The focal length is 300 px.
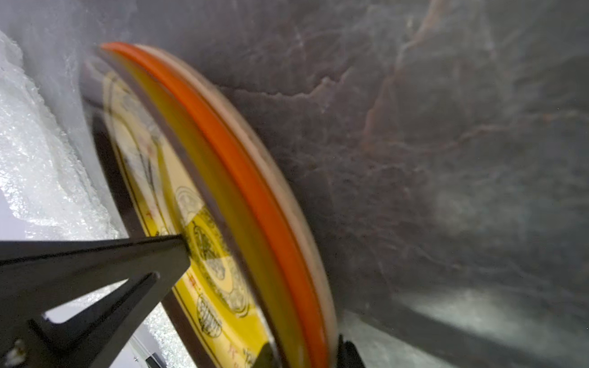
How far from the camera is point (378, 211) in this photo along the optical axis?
0.08 metres

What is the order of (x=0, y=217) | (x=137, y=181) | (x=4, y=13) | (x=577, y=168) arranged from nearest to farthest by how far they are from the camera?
(x=577, y=168) < (x=137, y=181) < (x=4, y=13) < (x=0, y=217)

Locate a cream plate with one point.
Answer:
[313, 253]

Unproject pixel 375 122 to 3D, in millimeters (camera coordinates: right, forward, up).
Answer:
(19, 71, 14)

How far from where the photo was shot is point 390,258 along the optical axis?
83 mm

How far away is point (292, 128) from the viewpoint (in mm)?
89

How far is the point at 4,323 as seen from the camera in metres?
0.10

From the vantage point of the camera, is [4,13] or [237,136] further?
[4,13]

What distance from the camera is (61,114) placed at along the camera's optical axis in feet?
0.87

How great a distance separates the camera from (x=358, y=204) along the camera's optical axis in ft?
0.27

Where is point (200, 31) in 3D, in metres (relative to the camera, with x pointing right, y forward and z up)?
(-0.031, 0.100, 0.046)

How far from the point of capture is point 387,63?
0.06 meters

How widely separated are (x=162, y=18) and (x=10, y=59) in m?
0.29

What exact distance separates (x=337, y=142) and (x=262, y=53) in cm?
3.2

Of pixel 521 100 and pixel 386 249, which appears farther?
pixel 386 249

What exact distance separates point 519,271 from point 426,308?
1.04 inches

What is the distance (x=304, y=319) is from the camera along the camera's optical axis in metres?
0.07

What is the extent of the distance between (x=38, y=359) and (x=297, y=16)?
13.1 centimetres
